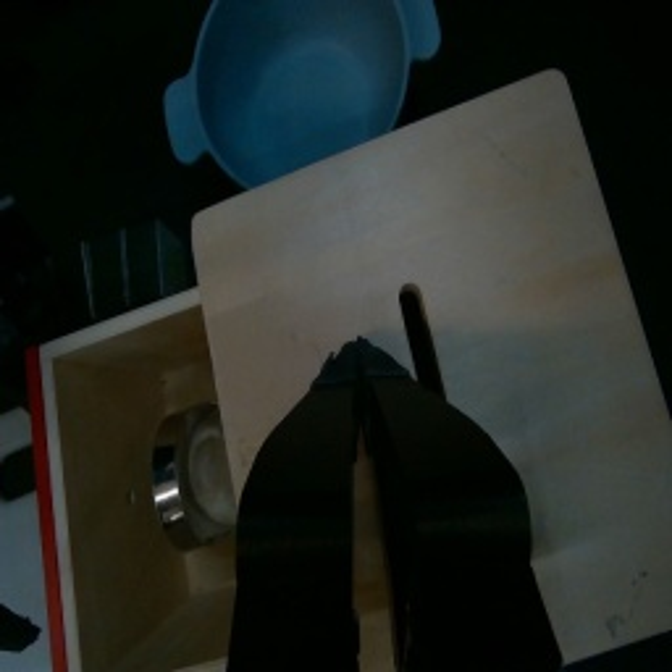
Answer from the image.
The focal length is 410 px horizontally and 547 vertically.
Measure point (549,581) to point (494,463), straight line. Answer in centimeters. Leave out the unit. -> 7.4
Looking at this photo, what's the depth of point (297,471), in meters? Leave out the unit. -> 0.080
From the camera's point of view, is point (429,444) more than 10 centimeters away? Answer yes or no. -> no
